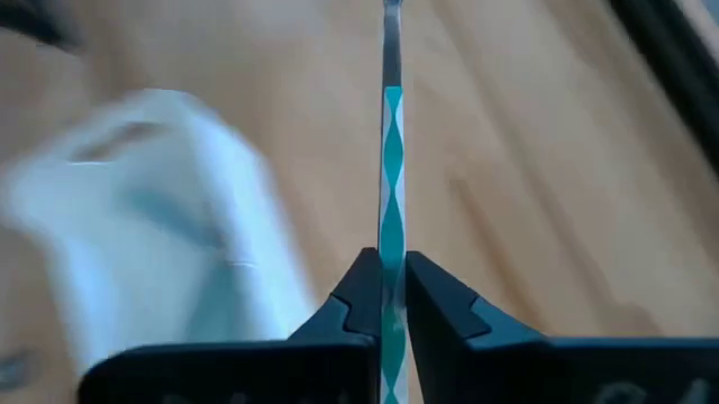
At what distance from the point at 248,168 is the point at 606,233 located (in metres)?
0.236

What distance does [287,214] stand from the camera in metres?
0.254

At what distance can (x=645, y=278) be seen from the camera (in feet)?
0.680

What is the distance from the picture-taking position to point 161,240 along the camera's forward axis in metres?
0.266

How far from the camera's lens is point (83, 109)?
11.62 inches

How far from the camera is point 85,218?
0.914 ft

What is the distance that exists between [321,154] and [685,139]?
0.220m

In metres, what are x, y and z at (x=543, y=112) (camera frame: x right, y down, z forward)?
(0.110, -0.055, 0.225)

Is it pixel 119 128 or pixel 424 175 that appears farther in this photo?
pixel 119 128

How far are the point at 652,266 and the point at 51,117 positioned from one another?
0.452m

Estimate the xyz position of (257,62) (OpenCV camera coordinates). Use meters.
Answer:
(-0.081, -0.103, 0.268)

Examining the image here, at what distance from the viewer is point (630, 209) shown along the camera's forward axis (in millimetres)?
211

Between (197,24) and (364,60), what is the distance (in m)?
0.140

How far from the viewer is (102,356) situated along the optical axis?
0.241 m

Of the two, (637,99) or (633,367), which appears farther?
(637,99)

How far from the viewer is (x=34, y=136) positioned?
0.992 ft

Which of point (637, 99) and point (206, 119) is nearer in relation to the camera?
point (637, 99)

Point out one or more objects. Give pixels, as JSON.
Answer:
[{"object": "thin spoon", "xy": [390, 135]}]
